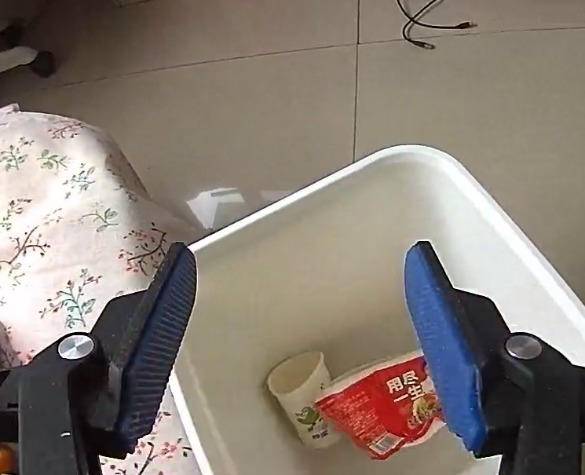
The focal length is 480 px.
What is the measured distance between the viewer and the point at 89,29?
1.064 m

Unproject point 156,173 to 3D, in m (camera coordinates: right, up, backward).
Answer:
(-0.220, 0.099, -0.759)

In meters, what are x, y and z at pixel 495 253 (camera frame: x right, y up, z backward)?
(0.130, -0.014, -0.296)

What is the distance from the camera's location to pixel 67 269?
0.343 m

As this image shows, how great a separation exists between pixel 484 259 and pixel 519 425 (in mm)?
268

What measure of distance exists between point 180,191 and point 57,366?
2.202ft

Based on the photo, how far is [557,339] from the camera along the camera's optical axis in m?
0.256

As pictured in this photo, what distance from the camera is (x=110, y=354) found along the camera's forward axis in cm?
8.2

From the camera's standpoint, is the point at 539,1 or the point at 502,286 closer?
the point at 502,286

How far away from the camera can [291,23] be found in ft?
2.846

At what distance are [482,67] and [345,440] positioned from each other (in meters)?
0.592

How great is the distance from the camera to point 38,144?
1.469ft

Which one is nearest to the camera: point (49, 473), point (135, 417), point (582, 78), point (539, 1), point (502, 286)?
point (49, 473)

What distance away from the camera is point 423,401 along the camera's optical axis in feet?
1.229

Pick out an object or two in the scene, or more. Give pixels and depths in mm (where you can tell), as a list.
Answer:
- white bin (539, 274): 256 mm
- paper cup (303, 395)

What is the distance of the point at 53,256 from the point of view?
0.352 m

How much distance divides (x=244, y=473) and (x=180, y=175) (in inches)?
21.77
